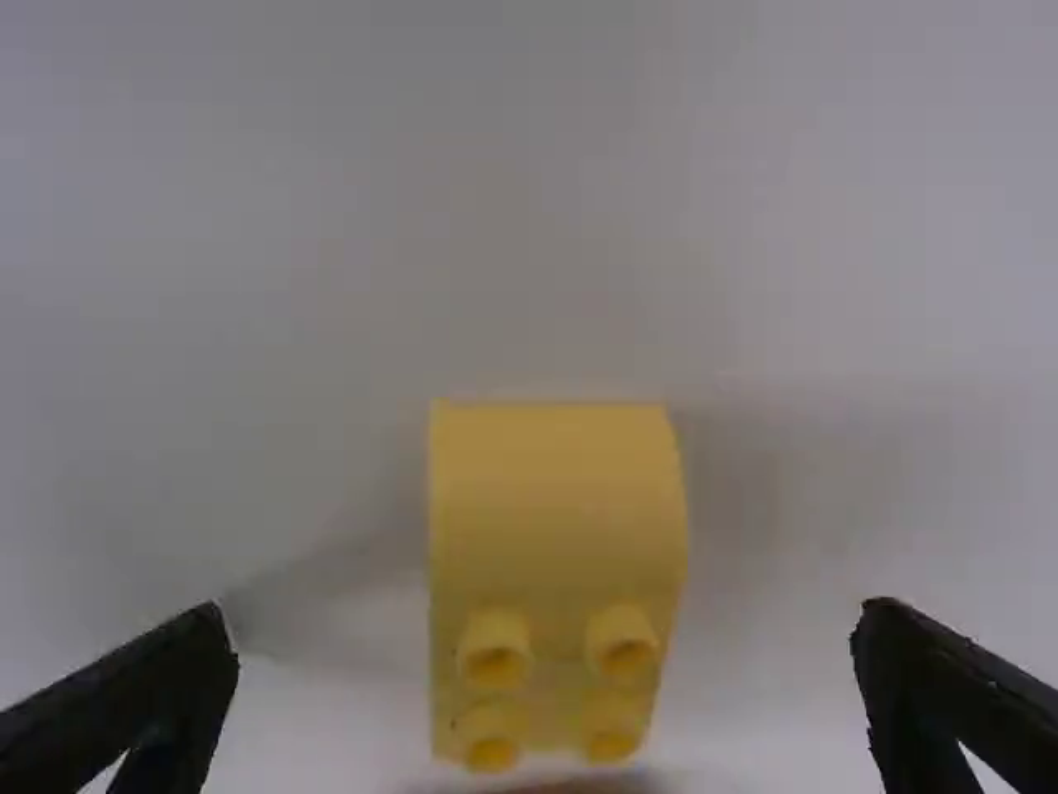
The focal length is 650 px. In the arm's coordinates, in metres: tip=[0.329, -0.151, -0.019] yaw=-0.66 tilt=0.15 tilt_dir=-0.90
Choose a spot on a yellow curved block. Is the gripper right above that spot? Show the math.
Yellow curved block: at (561, 564)
Where the gripper would land: (546, 637)
Offset right in the picture ≈ 0.000 m
Offset up in the picture ≈ 0.023 m
Picture right, in the arm's axes = (cos(yaw), sin(yaw)) = (cos(-0.66), sin(-0.66)) = (0.790, -0.613)
Picture up, in the arm's axes = (-sin(yaw), cos(yaw)) = (0.613, 0.790)
Move = offset right * picture right + offset up * picture up = 0.000 * (0.790, -0.613) + 0.023 * (0.613, 0.790) = (0.014, 0.018) m
Goal = tip + move = (0.329, -0.151) + (0.014, 0.018) = (0.343, -0.133) m
Distance to move = sqrt(0.014^2 + 0.018^2) = 0.023 m
Lined up (within 0.02 m)? 0.023 >= 0.02, so no
